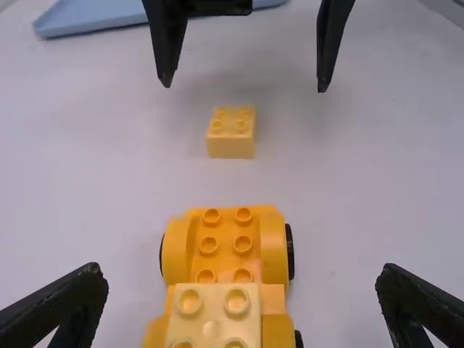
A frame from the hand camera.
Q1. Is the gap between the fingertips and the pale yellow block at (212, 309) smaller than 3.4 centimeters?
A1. yes

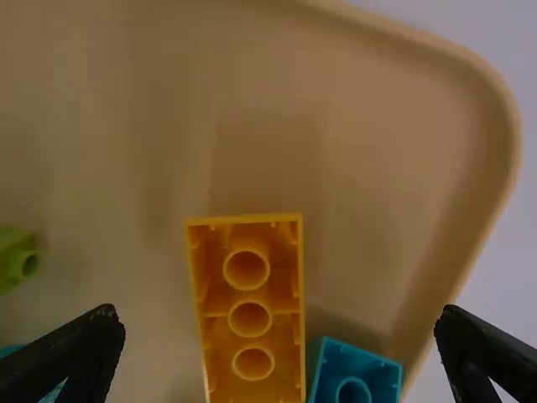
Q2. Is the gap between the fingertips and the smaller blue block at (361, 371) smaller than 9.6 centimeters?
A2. yes

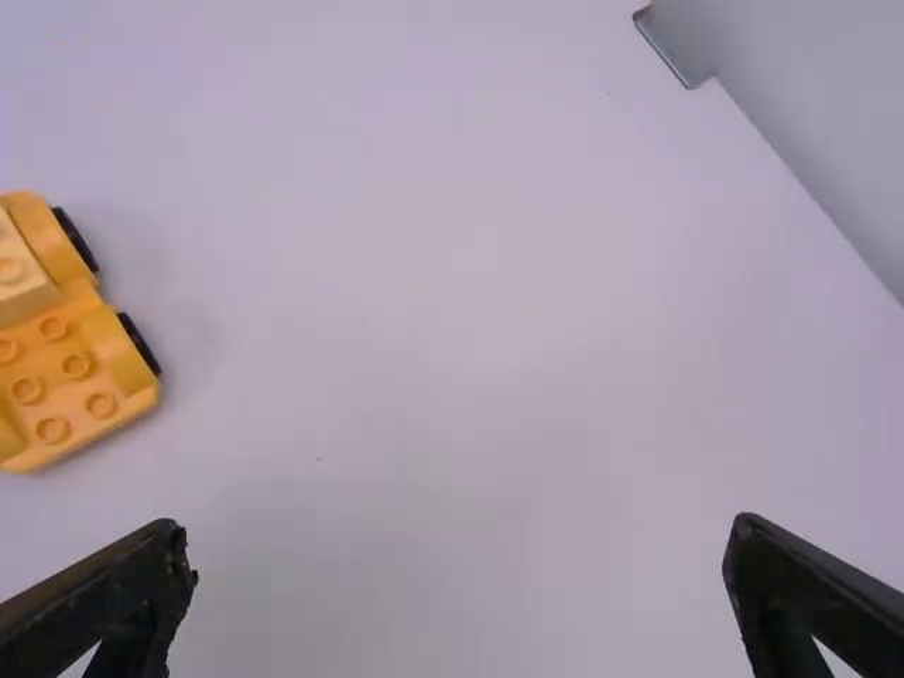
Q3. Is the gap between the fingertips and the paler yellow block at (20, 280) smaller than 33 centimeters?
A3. yes

